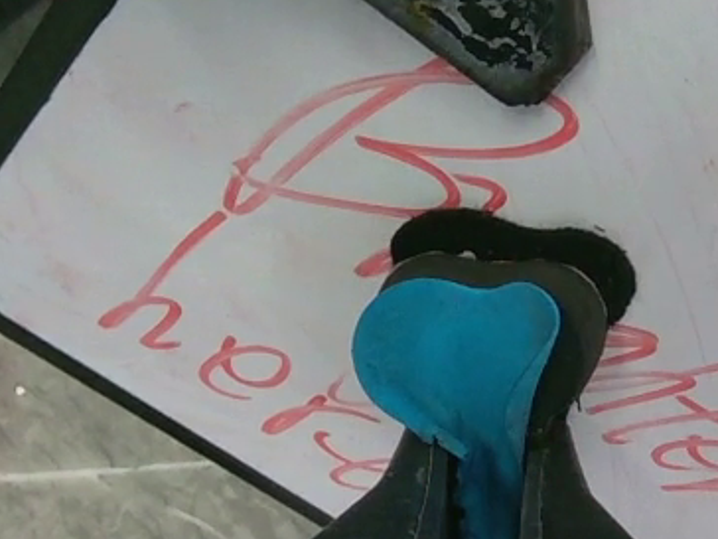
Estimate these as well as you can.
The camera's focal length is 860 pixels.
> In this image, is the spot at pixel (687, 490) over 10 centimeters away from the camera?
Yep.
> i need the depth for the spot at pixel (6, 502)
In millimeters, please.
250
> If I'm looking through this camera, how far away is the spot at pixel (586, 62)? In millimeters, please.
109
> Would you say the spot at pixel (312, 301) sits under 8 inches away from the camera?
Yep.
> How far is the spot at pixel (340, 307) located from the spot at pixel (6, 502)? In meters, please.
0.143
